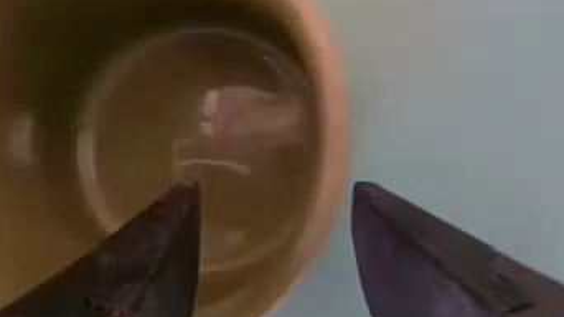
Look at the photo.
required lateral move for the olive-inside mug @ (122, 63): Left.
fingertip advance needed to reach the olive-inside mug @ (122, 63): 7 cm.
